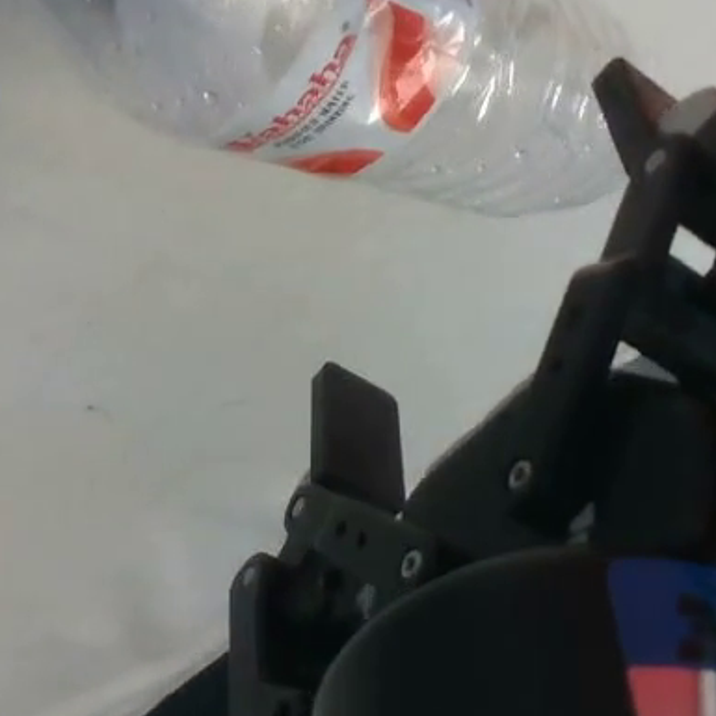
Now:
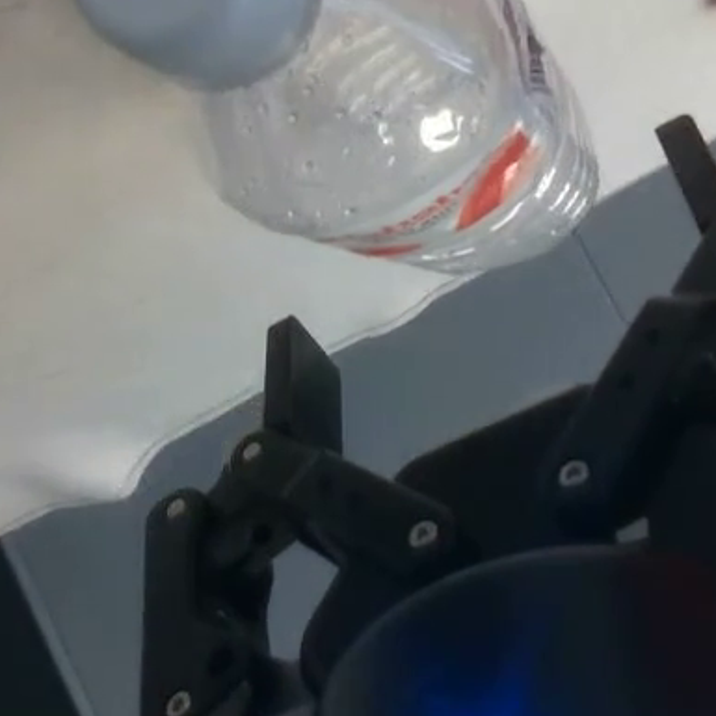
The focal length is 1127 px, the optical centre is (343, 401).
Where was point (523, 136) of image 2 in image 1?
[406, 9]
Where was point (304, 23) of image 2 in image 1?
out of view
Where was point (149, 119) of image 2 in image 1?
hidden
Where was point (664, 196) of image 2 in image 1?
out of view
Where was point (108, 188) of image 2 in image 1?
[163, 181]
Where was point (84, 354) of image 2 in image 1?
[255, 379]
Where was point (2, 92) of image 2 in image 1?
out of view
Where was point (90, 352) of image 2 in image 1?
[260, 377]
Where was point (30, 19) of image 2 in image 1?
out of view
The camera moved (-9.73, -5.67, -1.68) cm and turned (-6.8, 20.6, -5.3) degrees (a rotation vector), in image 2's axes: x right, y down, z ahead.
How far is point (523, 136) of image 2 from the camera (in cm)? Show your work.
In image 1: (406, 9)
Lens distortion: small
Corrected for the turn = (406, 9) rotated by (6.8, -20.6, 5.3) degrees = (30, -181)
Parallax in x = 30 - 523 = -493 px
Pixels from centre = 30 - 343 = -313 px
Depth = (focal length × move right - pixels from centre × move ahead) / parallax = (1127 × (-9.73) - (-313) × (-1.68)) / (-493) = (-10965.71 - 525.84) / (-493) = -11491.55 / (-493) = 23.3 cm
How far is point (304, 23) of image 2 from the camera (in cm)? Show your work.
In image 1: out of view, so can't triangulate
Estimated depth ≈ 16.9 cm
